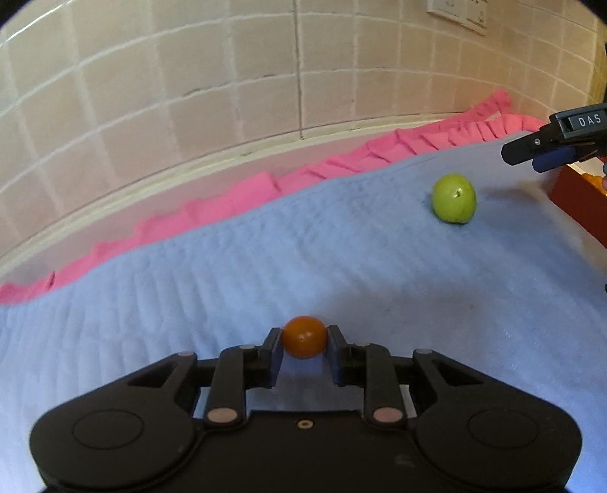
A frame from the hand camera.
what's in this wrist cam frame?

A black two-finger gripper pinching a small orange ball-like item over a blue cloth with a pink ruffled edge, with a green fruit further back, part of another gripper at right and a tiled wall behind.

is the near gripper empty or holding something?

It's holding something between its fingertips.

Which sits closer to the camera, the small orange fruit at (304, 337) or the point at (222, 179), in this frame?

Out of the small orange fruit at (304, 337) and the point at (222, 179), closest to the camera is the small orange fruit at (304, 337).

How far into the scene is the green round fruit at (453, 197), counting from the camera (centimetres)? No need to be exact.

The green round fruit at (453, 197) lies at roughly 23 centimetres from the camera.

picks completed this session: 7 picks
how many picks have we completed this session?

We've completed 7 picks this session.

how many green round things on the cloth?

Just one.

